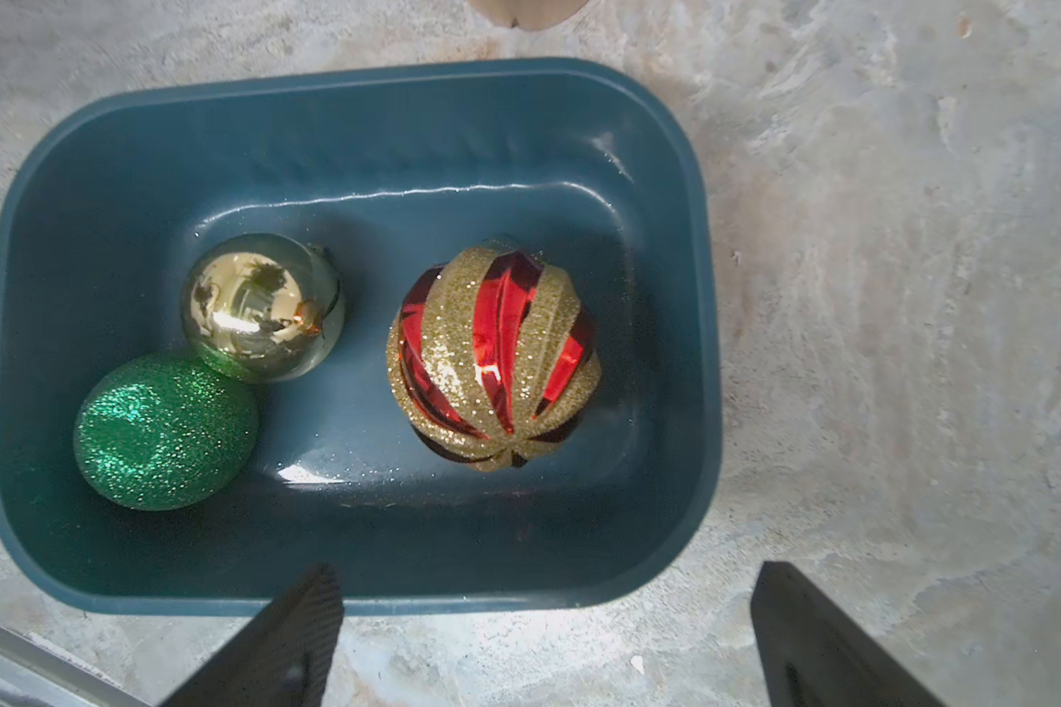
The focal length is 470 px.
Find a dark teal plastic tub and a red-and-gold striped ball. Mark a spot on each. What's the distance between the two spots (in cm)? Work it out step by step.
Dark teal plastic tub: pixel (394, 167), depth ≈ 21.4 cm
Red-and-gold striped ball: pixel (493, 361), depth ≈ 14.8 cm
Difference across the image ≈ 9.1 cm
Depth difference = 21.4 - 14.8 = 6.6 cm
Total distance = sqrt(difference across the image^2 + depth difference^2) = sqrt(9.1^2 + 6.6^2) = 11.2 cm
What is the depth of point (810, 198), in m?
0.217
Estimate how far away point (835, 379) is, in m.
0.209
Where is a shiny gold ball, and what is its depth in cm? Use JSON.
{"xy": [263, 302], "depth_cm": 18.4}
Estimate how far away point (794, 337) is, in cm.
21.2
